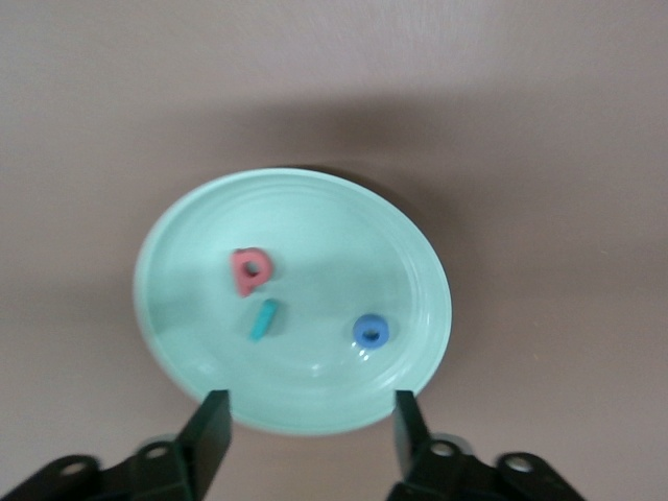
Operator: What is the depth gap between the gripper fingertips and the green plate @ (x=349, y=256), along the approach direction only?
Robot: 99 mm.
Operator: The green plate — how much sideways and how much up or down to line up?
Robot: Right by 18 mm, up by 53 mm.
